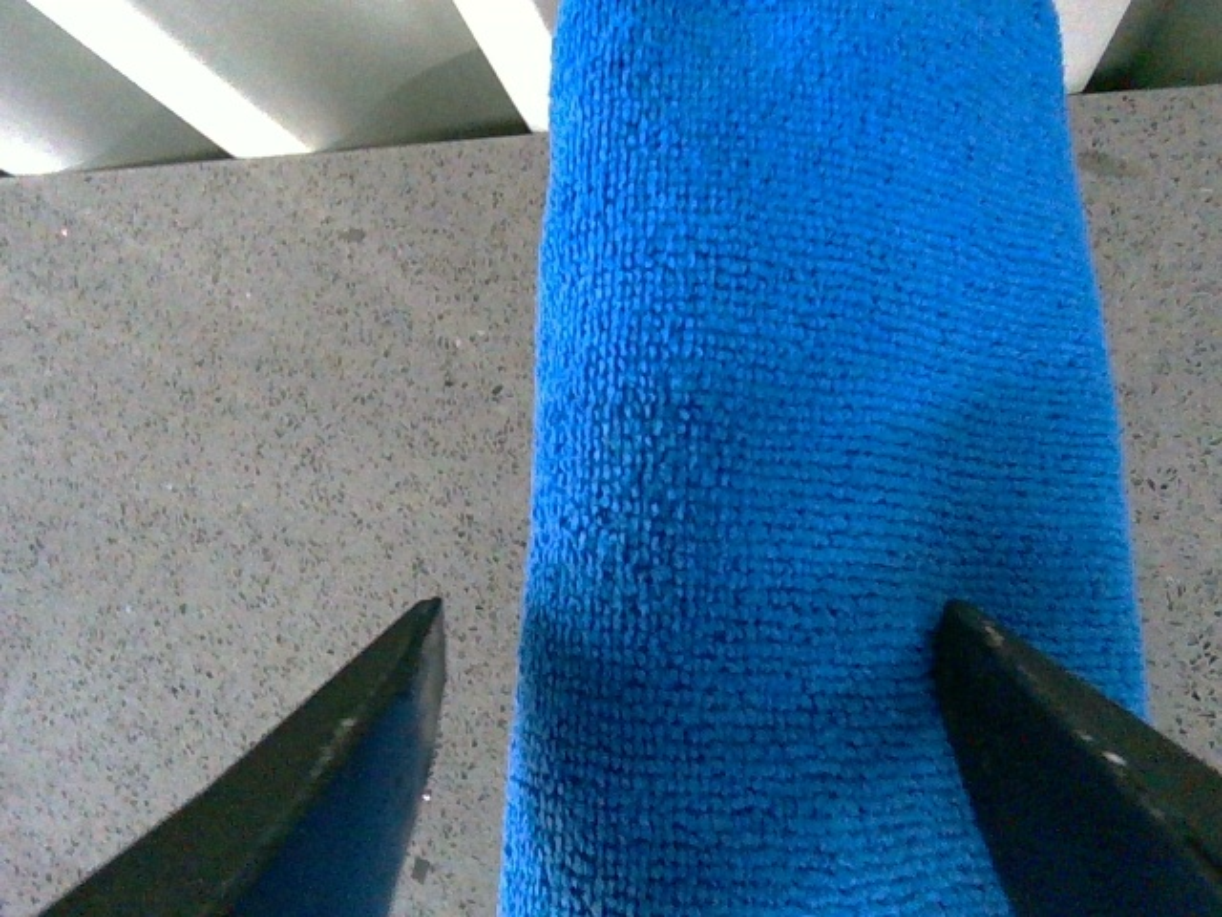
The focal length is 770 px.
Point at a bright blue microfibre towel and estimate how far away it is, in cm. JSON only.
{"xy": [821, 461], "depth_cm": 9.7}
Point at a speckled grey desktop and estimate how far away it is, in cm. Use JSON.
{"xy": [249, 421], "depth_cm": 31.3}
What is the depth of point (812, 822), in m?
0.088
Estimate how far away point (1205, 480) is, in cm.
21.8
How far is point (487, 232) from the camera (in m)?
0.297
